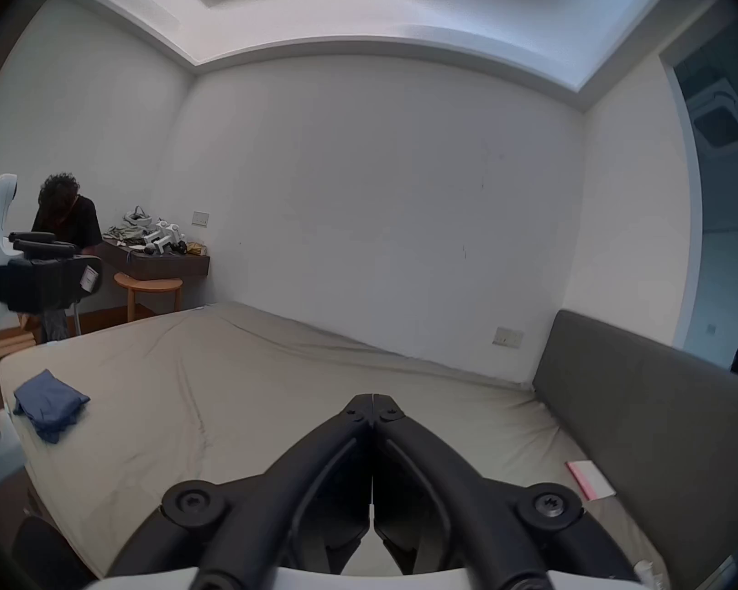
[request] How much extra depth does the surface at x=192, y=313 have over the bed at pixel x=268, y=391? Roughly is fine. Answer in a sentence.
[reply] How much farther the surface at x=192, y=313 is than the bed at pixel x=268, y=391 from the camera: 0.4 m.
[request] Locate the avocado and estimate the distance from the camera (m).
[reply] The camera can't see the avocado from here.
